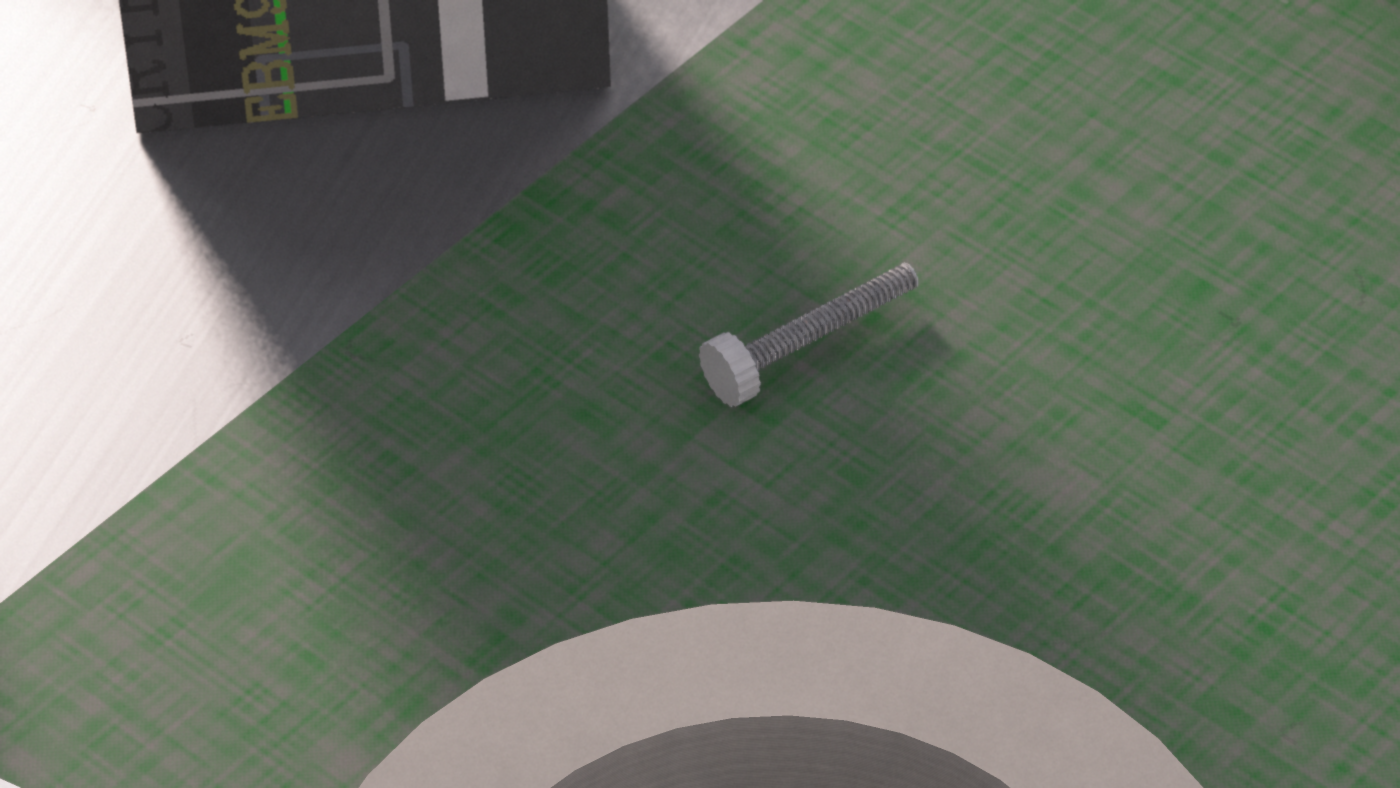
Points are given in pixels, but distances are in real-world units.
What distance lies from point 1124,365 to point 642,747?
0.131 m

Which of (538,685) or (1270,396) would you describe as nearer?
(538,685)

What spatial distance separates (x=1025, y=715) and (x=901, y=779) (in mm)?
17

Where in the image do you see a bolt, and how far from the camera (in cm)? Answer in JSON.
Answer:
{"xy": [744, 362], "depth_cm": 68.9}

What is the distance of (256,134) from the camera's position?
734mm

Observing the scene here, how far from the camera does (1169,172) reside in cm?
72.5

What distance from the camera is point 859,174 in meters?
0.726

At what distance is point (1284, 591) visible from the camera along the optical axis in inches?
26.41

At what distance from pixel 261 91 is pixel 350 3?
20 millimetres

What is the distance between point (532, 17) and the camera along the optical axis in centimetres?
72.7

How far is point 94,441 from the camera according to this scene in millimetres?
693

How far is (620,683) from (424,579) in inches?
3.18

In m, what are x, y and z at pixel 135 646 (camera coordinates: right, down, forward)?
(-0.073, 0.033, 0.668)

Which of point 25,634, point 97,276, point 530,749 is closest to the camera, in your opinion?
point 530,749

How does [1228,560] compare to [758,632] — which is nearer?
[758,632]

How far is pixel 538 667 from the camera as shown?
1.972 feet

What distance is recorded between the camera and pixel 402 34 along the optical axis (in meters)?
0.726

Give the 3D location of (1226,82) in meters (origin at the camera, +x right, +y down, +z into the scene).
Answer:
(0.076, -0.045, 0.737)
